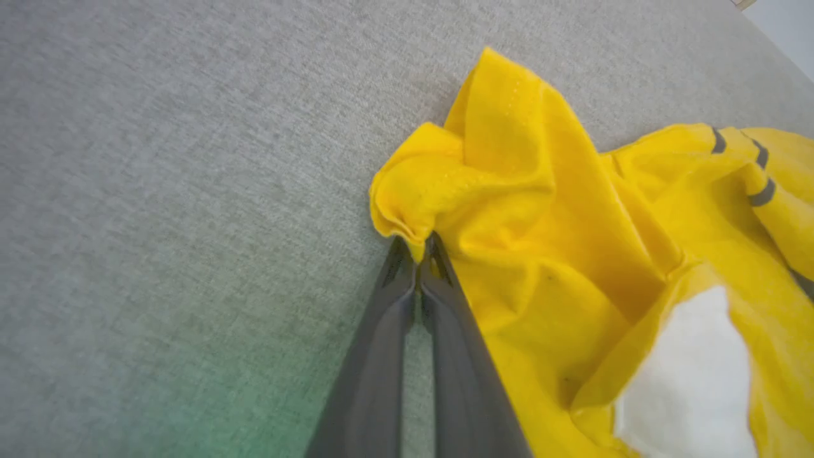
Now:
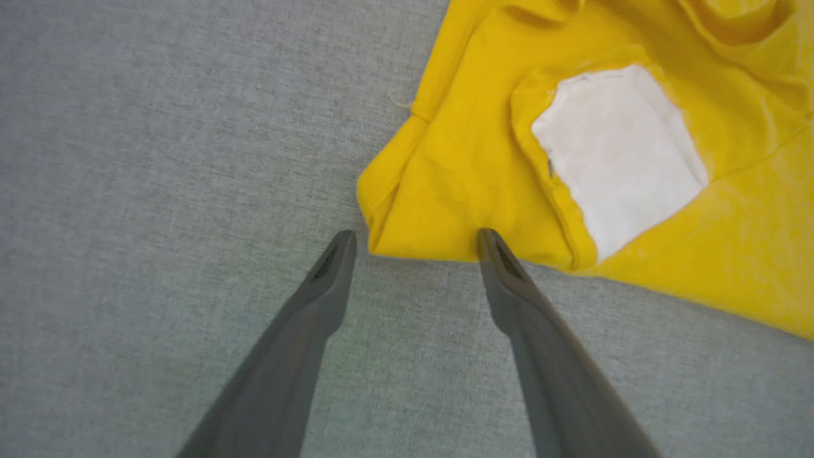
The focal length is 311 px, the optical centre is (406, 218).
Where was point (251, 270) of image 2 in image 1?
[212, 114]
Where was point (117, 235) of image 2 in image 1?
[73, 35]
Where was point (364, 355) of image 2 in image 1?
[311, 246]
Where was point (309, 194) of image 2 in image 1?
[305, 63]
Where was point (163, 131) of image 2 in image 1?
out of view
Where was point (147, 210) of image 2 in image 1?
[120, 21]
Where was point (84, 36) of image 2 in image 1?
out of view
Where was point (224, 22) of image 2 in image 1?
out of view
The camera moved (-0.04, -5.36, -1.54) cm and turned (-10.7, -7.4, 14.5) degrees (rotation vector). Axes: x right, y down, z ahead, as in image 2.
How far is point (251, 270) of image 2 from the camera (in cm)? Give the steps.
Same point in image 1: (212, 114)
Lens distortion: small
With the camera's turn undone = (212, 114) rotated by (10.7, 7.4, -14.5) degrees = (227, 104)
Disparity in y = 104 - 270 = -166 px
Pixels from centre = 104 - 218 = -114 px
Depth = (focal length × move down - pixels from centre × move ahead) / disparity = (311 × (-5.36) - (-114) × (-1.54)) / (-166) = (-1666.96 - 175.56) / (-166) = -1842.52 / (-166) = 11.1 cm
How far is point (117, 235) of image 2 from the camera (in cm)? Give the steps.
Same point in image 1: (73, 35)
Lens distortion: too large to triangulate
Depth by eye ≈ 10.8 cm
